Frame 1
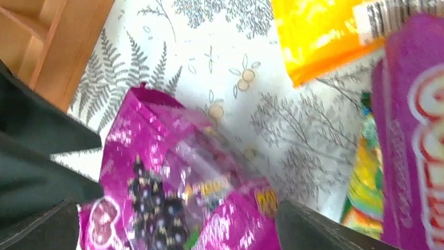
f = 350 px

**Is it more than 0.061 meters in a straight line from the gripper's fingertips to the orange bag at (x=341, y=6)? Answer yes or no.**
Yes.

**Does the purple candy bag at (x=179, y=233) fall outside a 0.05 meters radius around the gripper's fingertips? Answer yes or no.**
Yes.

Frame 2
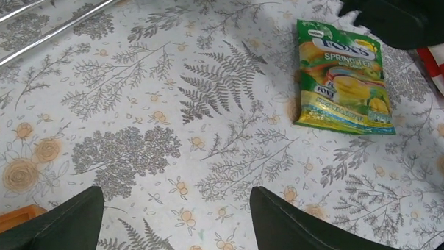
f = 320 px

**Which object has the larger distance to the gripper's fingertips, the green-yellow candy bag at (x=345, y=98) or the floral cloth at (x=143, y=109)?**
green-yellow candy bag

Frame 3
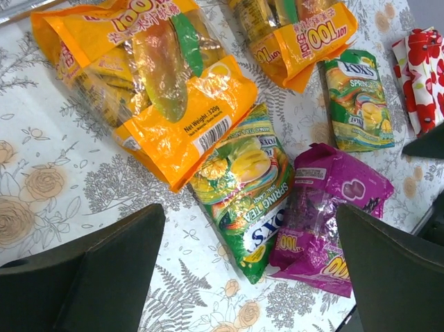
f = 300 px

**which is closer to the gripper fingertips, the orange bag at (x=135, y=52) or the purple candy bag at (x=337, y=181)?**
orange bag

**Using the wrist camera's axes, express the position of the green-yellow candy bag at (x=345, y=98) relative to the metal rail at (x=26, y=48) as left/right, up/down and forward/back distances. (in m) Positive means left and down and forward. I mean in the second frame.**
[-0.41, 0.06, 0.02]

